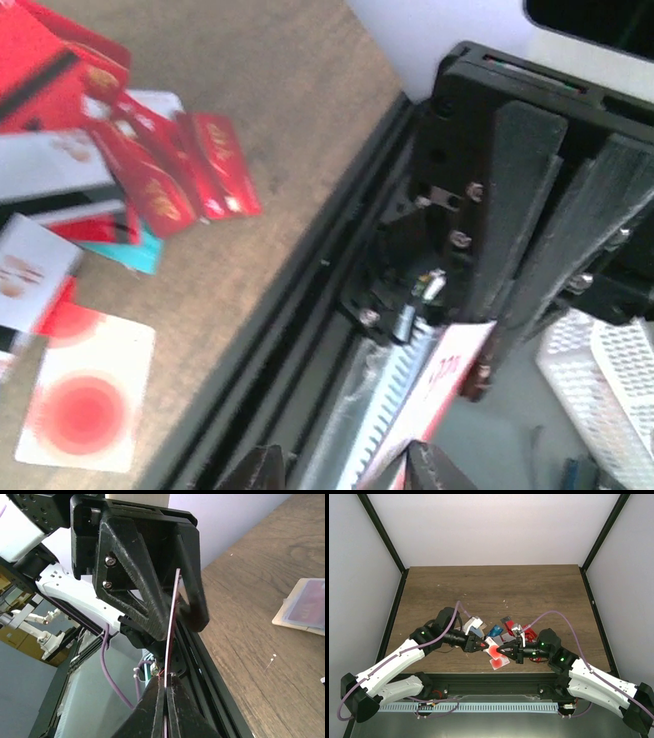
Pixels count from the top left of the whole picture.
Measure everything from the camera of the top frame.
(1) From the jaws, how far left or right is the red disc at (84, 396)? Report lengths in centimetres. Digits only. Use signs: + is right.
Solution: -14.2
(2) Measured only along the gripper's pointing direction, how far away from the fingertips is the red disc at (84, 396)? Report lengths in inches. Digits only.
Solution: 5.8
